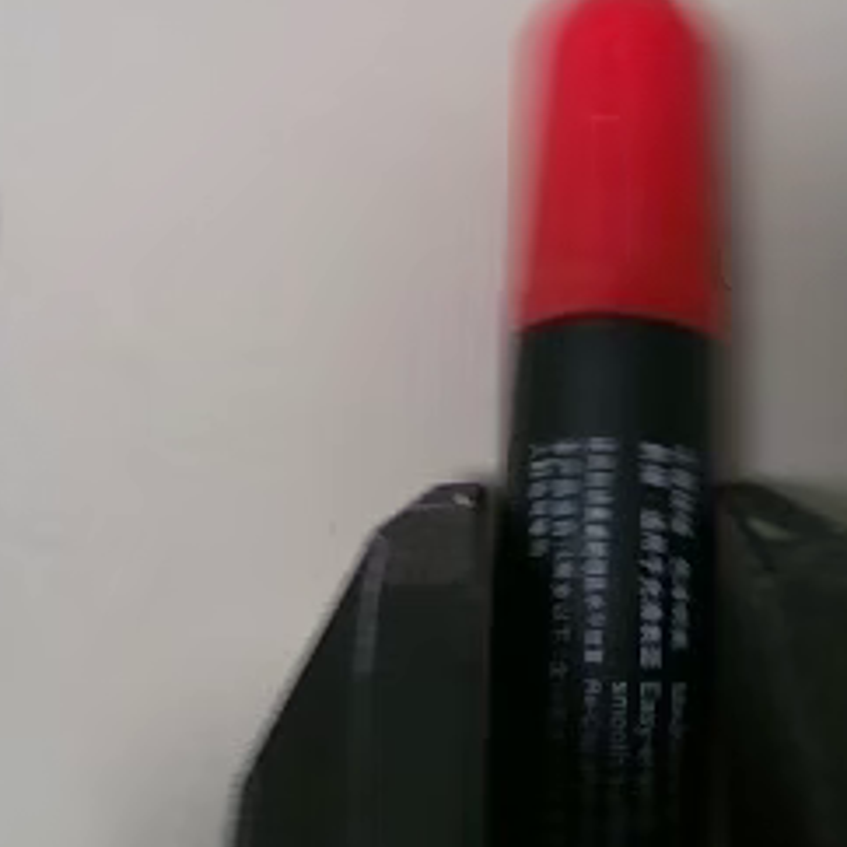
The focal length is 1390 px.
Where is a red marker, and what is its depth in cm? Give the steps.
Position in the image: (614, 180)
Endpoints: (509, 509), (708, 519)
Size in the image = sqrt((708 - 509)^2 + (519 - 509)^2) = 199 px
True size: about 1.6 cm
Distance = focal length * true size / size in the image = 1390 * 1.6 / 199 = 11.2 cm
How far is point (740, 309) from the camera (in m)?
0.13
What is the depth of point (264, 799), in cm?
8.3
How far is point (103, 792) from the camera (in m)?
0.12
